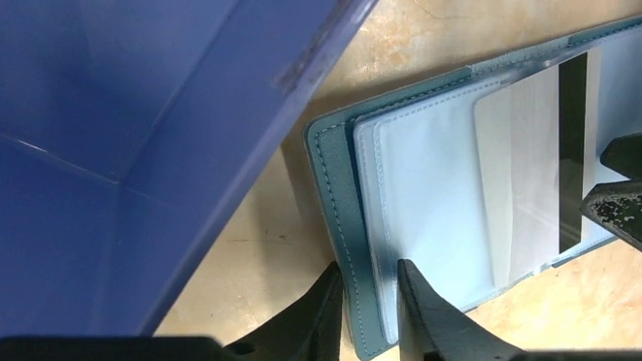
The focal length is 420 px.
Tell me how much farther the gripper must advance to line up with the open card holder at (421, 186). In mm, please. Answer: 14 mm
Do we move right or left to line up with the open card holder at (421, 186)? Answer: right
